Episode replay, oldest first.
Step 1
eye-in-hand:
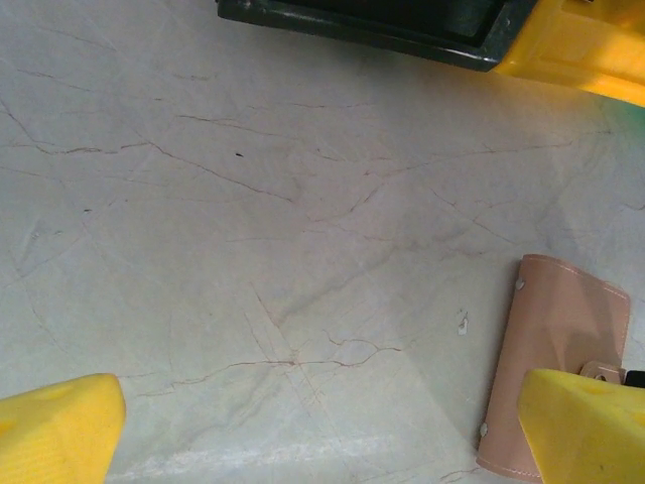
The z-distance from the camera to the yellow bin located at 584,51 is 17.8 cm.
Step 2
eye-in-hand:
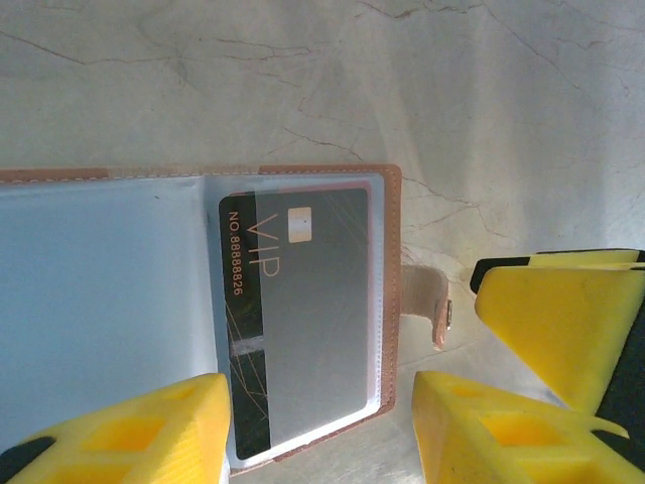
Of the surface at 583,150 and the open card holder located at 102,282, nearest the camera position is the open card holder located at 102,282.
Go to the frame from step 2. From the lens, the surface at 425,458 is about 8.5 cm away.
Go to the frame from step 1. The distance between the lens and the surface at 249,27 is 16.5 cm.
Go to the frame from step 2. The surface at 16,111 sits 9.2 cm from the camera.
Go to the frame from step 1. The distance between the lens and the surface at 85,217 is 14.0 cm.
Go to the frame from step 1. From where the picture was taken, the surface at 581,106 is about 23.4 cm away.
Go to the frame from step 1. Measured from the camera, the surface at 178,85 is 15.4 cm away.
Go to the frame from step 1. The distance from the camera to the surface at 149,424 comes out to 14.3 cm.
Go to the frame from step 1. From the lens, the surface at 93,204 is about 14.1 cm away.
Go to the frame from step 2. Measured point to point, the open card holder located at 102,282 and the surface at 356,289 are 8.3 cm apart.
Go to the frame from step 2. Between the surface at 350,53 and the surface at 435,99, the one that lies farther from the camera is the surface at 435,99.
